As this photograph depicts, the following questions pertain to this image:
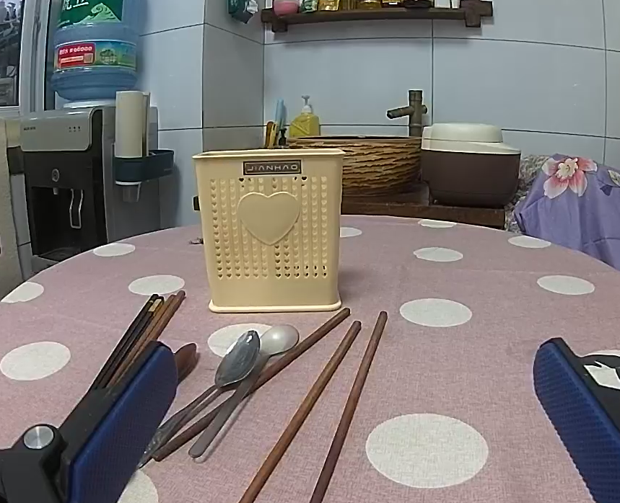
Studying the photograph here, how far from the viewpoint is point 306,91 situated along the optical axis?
1.46 meters

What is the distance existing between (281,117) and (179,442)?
1351mm

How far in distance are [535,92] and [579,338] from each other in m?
1.16

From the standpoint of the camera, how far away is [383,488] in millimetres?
207

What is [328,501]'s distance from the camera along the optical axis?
0.661ft

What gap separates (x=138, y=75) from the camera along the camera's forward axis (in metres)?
1.20

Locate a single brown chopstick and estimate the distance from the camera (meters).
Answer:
(274, 370), 0.326 meters

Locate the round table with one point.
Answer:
(497,364)

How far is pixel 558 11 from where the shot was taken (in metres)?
1.11

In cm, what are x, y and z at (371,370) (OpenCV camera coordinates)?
(4.5, 9.1, 32.9)

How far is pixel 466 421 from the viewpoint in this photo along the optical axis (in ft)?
0.84

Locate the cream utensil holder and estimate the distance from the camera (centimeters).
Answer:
[274,230], 41.5 centimeters

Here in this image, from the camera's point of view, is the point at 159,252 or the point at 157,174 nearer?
the point at 159,252

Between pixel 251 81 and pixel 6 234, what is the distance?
93.4cm

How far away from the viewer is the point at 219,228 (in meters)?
0.41

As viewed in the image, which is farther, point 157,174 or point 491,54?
point 491,54

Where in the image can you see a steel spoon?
(237, 360)

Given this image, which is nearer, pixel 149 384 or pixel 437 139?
pixel 149 384

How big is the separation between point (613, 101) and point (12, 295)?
1603mm

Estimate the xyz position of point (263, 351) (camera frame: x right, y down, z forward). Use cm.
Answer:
(-3.9, 8.1, 35.3)

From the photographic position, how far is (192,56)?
1.13 meters
